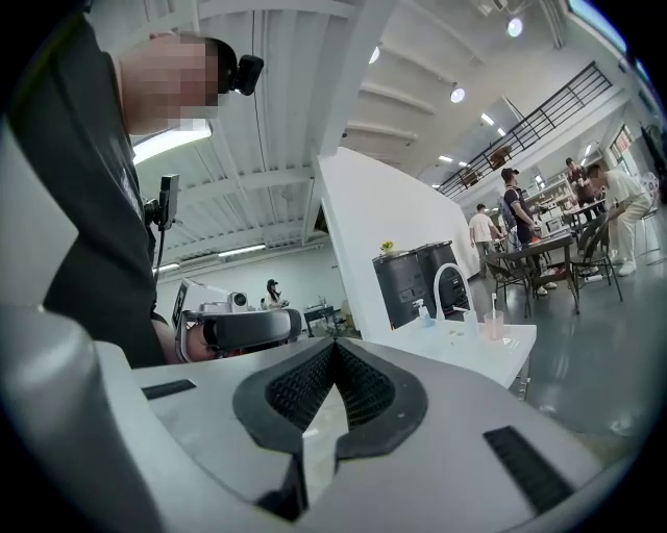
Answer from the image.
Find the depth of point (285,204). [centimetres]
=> Around 287.1 centimetres.
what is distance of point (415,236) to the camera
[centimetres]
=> The camera is 270.5 centimetres from point (415,236).
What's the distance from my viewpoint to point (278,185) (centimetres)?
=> 228.4 centimetres.
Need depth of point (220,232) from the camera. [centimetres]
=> 301.0 centimetres from the camera.
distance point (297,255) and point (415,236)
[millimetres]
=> Around 3211 millimetres.
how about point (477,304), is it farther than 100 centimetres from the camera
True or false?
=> True.
